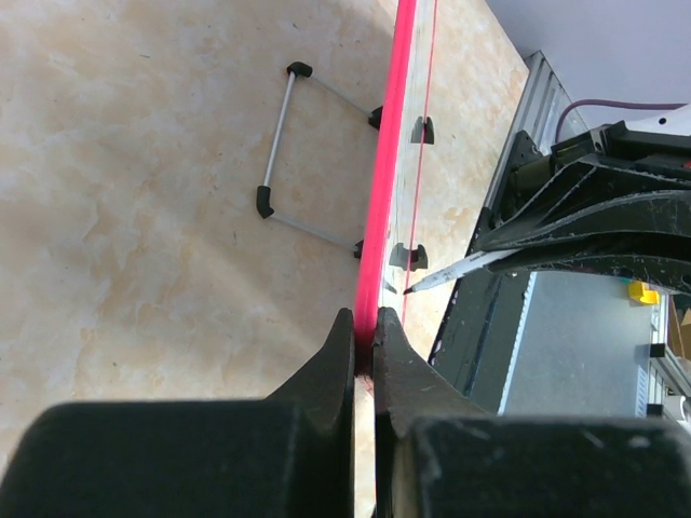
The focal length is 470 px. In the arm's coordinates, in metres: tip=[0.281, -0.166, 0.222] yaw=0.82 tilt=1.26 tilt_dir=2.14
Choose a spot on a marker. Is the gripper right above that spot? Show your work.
Marker: pixel (479, 259)
Spot straight below the gripper: (169, 363)
Gap right in the picture ≈ 0.132 m
Gap up in the picture ≈ 0.061 m
Picture right, in the arm's axes = (cos(yaw), sin(yaw)) = (cos(0.82), sin(0.82)) = (0.682, 0.731)
Picture up, in the arm's axes = (-sin(yaw), cos(yaw)) = (-0.731, 0.682)
Move = gap right × picture right + gap up × picture up = 0.132 × (0.682, 0.731) + 0.061 × (-0.731, 0.682) = (0.045, 0.138) m
Goal = tip + move = (0.281, -0.166) + (0.045, 0.138) = (0.326, -0.028) m
Length of the move = √(0.045² + 0.138²) = 0.145 m
Lined up (within 0.02 m)? 0.145 ≥ 0.02, so no
